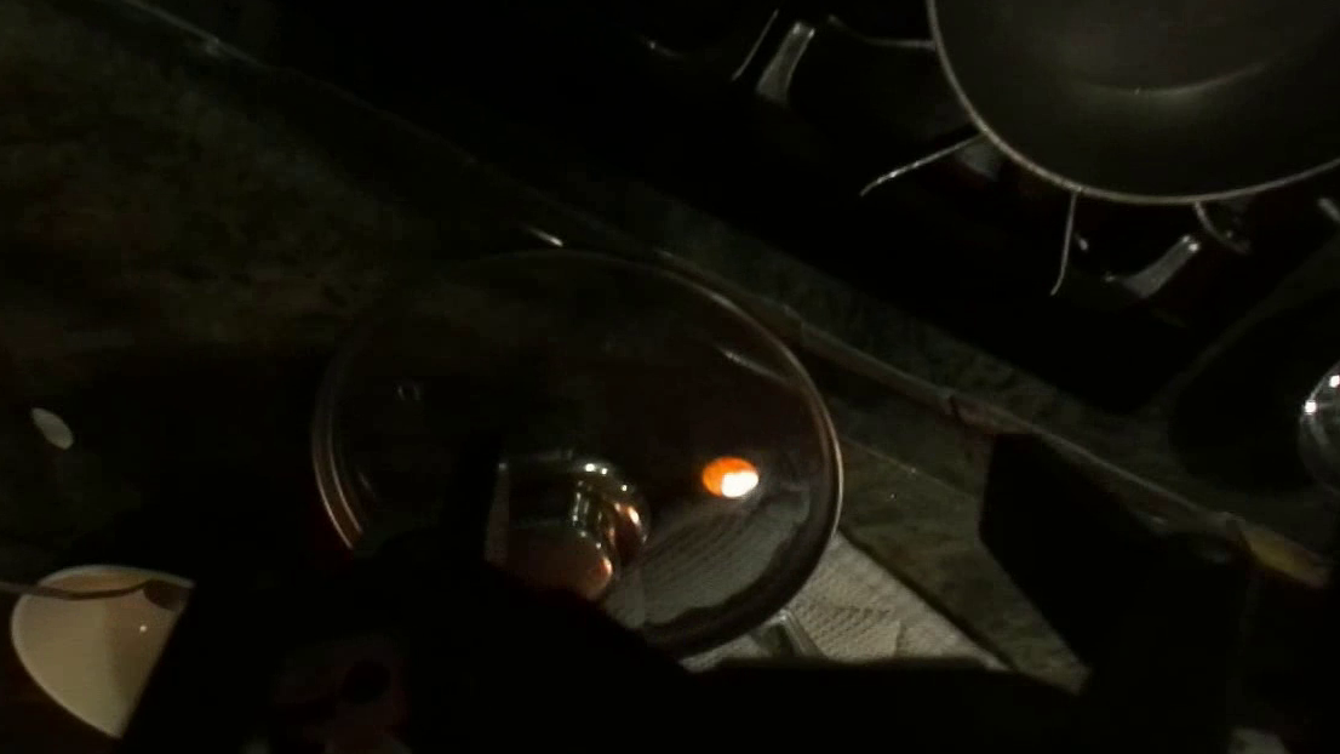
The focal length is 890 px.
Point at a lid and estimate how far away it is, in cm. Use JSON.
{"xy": [563, 355], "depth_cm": 30.9}
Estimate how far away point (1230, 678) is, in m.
0.086
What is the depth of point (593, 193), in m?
0.440
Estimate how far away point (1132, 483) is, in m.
0.514
